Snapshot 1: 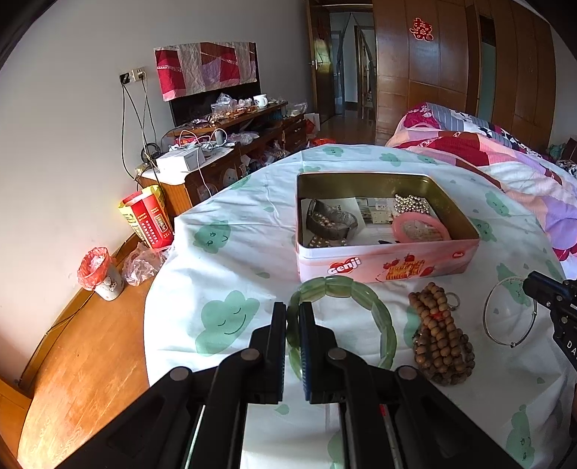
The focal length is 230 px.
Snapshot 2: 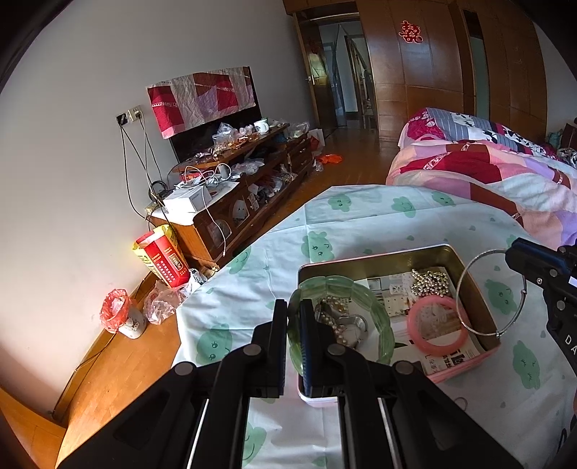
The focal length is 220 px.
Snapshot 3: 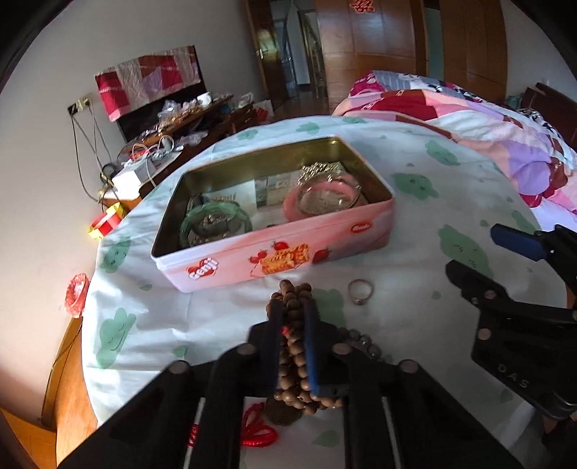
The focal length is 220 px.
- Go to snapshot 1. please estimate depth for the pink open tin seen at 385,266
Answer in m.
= 0.196
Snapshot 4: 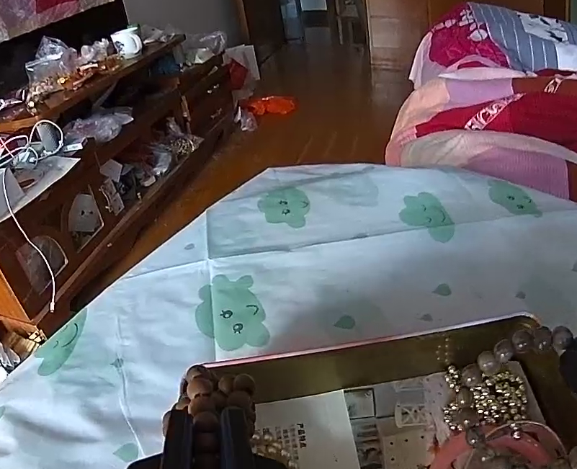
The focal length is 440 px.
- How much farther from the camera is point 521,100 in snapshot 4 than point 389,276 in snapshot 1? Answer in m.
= 0.512
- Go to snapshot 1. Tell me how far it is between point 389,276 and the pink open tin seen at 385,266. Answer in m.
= 0.017
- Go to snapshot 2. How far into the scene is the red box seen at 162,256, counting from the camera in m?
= 1.076
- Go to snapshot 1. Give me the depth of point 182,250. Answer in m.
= 0.244
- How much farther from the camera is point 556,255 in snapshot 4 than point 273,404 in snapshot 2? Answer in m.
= 0.144
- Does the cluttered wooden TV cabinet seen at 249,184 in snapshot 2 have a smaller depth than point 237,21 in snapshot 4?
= Yes.
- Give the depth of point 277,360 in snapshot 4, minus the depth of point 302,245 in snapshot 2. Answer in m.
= -0.131
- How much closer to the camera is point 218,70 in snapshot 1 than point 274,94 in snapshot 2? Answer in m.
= 0.681
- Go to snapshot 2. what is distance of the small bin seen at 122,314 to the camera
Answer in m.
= 0.848
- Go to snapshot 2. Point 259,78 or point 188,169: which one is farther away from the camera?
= point 259,78
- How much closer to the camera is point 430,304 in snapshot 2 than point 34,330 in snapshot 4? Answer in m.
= 0.795
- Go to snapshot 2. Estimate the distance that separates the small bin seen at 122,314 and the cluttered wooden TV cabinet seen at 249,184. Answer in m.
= 1.058
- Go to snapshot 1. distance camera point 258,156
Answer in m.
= 1.589
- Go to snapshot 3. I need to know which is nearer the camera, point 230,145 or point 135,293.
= point 135,293
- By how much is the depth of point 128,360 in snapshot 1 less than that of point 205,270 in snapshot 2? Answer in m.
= 0.540
